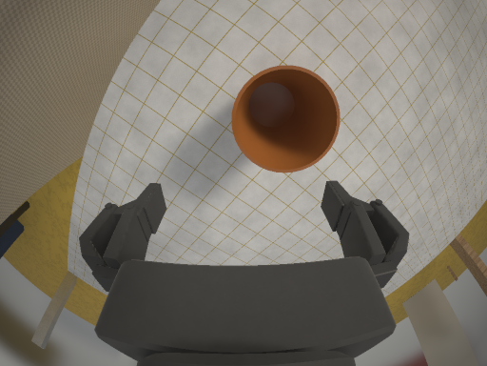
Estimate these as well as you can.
The distance from the fingertips to the cup is 0.161m.
To point right at the spot at (190, 243), I need to shift 0.096m left and 0.208m down.
The TCP must translate sideways to align with the spot at (255, 128), by 0.014m right.
